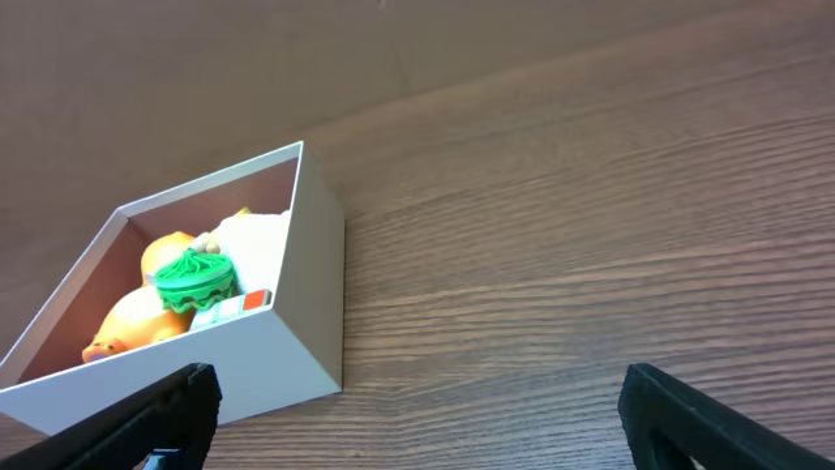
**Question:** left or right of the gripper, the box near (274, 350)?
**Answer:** left

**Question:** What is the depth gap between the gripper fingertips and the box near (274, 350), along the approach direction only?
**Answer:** ~121 millimeters

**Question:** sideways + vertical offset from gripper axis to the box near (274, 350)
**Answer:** left: 81 millimeters, down: 92 millimeters

